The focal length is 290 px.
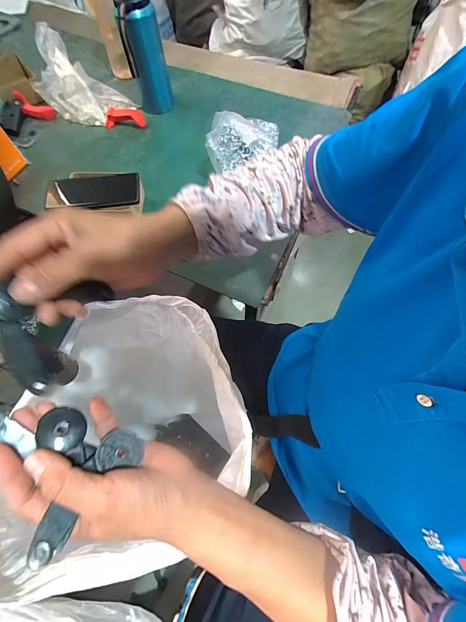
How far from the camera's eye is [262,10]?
4.407 feet

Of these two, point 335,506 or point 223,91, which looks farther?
point 223,91

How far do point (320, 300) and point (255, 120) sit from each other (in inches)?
41.19

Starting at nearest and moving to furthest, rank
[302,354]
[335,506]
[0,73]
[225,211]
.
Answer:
1. [225,211]
2. [335,506]
3. [302,354]
4. [0,73]

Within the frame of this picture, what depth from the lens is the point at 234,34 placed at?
1.462 metres

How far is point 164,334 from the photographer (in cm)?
51.6

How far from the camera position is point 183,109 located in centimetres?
76.0

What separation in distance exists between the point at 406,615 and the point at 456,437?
14.8cm

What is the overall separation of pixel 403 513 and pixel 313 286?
1356 millimetres

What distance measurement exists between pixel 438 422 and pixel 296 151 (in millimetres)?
289

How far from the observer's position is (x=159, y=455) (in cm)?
24.5

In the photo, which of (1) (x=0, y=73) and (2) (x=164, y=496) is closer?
(2) (x=164, y=496)

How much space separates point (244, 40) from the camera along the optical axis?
57.61 inches

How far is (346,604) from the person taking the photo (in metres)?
0.205

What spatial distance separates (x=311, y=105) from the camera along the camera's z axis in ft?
2.654

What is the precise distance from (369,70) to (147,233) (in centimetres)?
157.8

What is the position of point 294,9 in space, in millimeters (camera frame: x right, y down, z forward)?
(277, -1350, 1319)

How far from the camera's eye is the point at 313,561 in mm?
236

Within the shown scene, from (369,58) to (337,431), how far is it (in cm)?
162.0

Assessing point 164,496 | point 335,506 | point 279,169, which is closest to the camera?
point 164,496

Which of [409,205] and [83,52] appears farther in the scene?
[83,52]

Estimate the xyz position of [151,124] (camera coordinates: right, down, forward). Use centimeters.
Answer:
(-19.2, -43.9, 69.3)

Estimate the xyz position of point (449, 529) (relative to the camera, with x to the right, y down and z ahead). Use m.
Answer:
(0.134, 0.136, 0.183)
